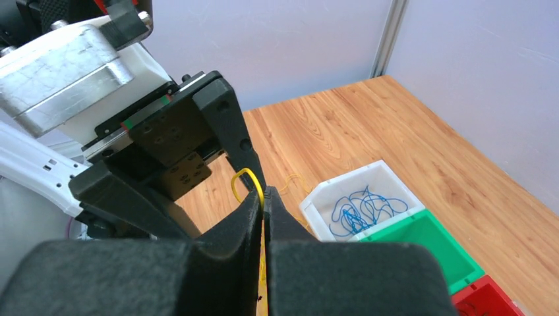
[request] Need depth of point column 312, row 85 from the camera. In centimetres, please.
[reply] roughly 84.8 cm
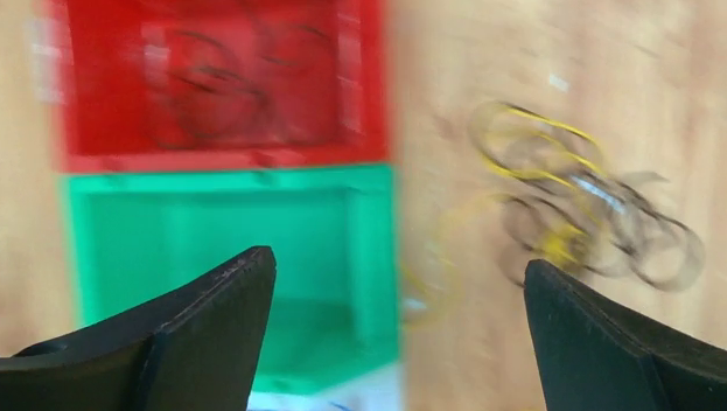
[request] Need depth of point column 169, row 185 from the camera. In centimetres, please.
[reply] roughly 27.6 cm
